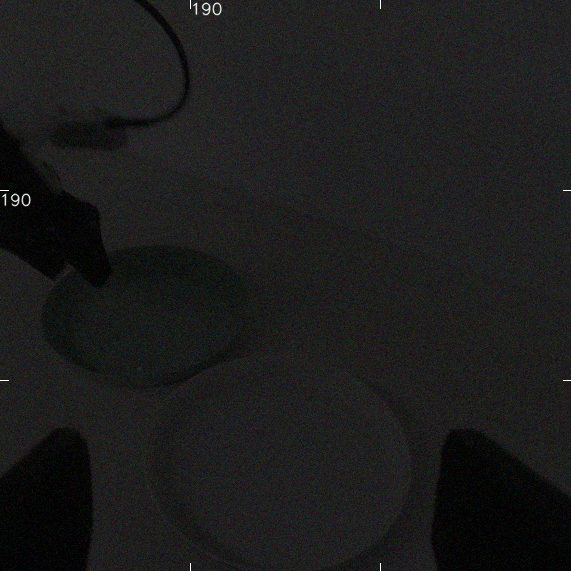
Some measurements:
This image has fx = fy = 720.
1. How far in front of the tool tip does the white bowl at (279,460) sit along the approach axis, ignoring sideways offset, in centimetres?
around 34.5 centimetres
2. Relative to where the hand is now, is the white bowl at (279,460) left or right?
right
